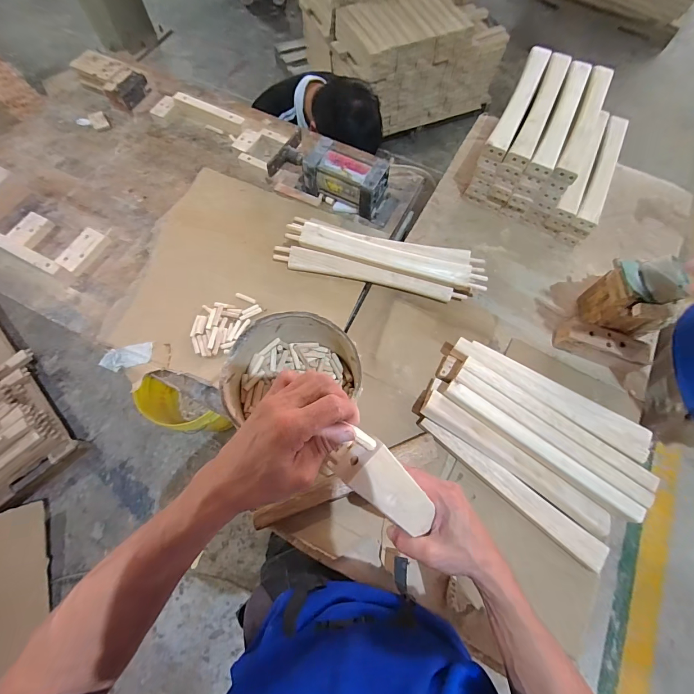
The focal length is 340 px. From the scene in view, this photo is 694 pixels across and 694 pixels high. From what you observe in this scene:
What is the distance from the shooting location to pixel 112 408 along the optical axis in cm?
142.0

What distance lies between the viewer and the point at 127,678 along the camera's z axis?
1097mm

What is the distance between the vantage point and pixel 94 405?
1.430m

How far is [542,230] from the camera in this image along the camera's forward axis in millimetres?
824

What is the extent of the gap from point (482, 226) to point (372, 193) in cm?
29.0

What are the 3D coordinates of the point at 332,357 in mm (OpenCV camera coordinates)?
(-27, 21, 640)

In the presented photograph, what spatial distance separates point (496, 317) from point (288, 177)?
0.615m

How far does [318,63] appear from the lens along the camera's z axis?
5.763ft

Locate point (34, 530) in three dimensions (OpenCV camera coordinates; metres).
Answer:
(-1.131, 0.665, 1.236)

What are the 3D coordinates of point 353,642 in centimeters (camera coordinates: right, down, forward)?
(0.7, 31.3, 36.2)

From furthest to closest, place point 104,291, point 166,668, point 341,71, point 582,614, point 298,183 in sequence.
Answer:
point 341,71, point 166,668, point 298,183, point 104,291, point 582,614

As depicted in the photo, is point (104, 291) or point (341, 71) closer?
point (104, 291)

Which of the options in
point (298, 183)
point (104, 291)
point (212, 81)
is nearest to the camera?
point (104, 291)

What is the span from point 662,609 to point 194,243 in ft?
6.168

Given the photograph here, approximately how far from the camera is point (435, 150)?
1796 mm

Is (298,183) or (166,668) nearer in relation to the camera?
(298,183)

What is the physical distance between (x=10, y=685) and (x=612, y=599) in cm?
165.0

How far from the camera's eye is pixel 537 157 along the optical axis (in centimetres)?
69.5

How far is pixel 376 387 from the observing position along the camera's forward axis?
702mm

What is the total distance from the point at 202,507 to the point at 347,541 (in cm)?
42.5

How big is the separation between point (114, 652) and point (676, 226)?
1.245m

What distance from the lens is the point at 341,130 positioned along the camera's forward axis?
914 mm

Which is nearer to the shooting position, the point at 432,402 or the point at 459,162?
the point at 432,402
